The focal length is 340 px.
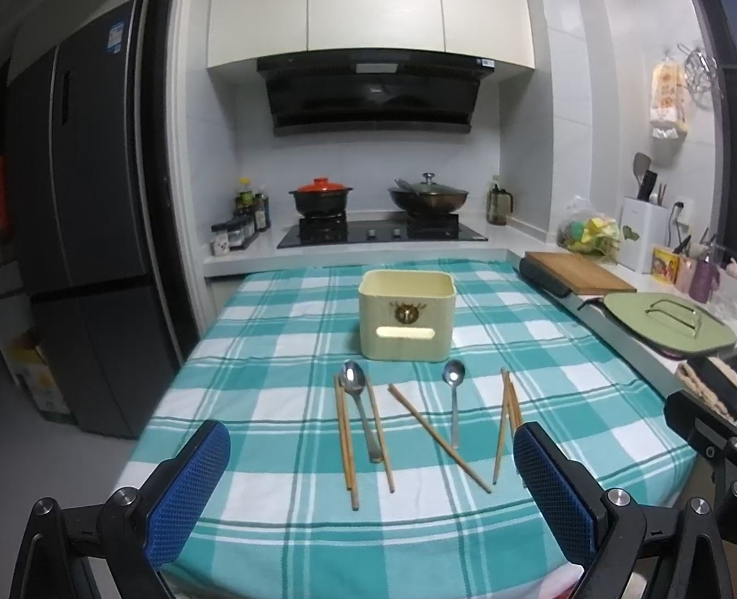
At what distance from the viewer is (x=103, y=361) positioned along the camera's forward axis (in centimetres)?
106.7

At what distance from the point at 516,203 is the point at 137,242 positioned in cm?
152.4

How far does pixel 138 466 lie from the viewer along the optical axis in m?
0.340

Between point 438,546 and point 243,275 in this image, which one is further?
point 243,275

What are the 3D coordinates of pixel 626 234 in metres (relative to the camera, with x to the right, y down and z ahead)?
(0.895, -0.248, 0.917)

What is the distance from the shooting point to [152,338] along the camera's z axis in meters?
1.039

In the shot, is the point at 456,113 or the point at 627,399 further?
the point at 456,113

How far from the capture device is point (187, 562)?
0.746 feet

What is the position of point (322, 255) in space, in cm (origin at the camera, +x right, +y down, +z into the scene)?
(-14.4, -14.0, 105.0)

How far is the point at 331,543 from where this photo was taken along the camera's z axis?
0.267 meters

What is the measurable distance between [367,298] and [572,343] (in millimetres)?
436

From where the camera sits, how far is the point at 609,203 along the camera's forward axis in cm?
98.0

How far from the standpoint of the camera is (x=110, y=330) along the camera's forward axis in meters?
1.016

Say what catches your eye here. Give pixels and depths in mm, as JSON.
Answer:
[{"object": "cream holder", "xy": [407, 321], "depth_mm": 551}]

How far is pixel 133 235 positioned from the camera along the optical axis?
0.909m

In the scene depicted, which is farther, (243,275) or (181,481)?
(243,275)

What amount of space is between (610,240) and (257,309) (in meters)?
1.127

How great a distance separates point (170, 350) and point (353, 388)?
893 mm
